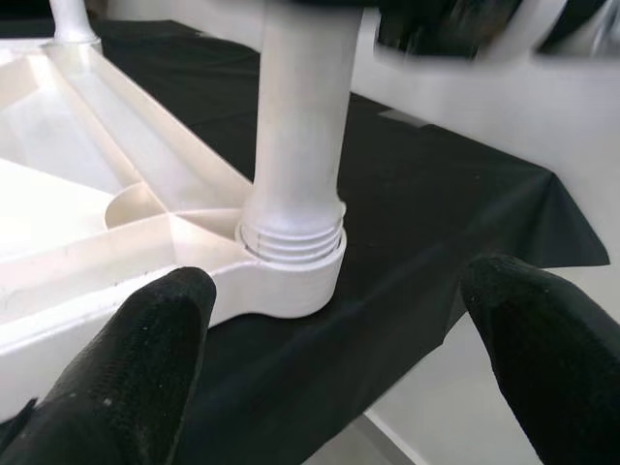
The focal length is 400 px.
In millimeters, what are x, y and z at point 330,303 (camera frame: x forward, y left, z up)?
(216, -10, -39)

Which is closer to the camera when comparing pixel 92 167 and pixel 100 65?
pixel 92 167

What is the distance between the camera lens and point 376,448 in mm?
874

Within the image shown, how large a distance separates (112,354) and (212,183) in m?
0.196

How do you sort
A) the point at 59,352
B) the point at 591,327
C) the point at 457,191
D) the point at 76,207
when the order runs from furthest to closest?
the point at 457,191, the point at 76,207, the point at 59,352, the point at 591,327

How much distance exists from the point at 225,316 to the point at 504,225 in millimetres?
276

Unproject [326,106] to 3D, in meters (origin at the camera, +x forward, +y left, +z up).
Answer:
(0.160, -0.006, 0.051)

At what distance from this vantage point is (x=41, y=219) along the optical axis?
206 millimetres

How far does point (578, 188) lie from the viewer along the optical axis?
42.7cm

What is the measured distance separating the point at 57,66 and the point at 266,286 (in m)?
0.334

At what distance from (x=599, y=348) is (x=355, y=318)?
0.526 feet

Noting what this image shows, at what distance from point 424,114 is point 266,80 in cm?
43.5

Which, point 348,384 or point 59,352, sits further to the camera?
point 348,384

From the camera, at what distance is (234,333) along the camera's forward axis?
18.9 cm

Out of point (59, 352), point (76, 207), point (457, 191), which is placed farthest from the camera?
point (457, 191)

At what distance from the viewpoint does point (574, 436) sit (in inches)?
2.52

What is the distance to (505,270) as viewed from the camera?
89mm

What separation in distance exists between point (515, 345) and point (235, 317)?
0.142 metres

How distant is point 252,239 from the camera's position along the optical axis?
0.637ft

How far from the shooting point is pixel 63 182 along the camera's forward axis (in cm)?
23.0

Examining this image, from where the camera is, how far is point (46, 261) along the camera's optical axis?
0.169 metres

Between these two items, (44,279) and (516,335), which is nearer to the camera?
(516,335)

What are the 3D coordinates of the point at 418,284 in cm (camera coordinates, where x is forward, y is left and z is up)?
(26.2, -6.9, -3.5)
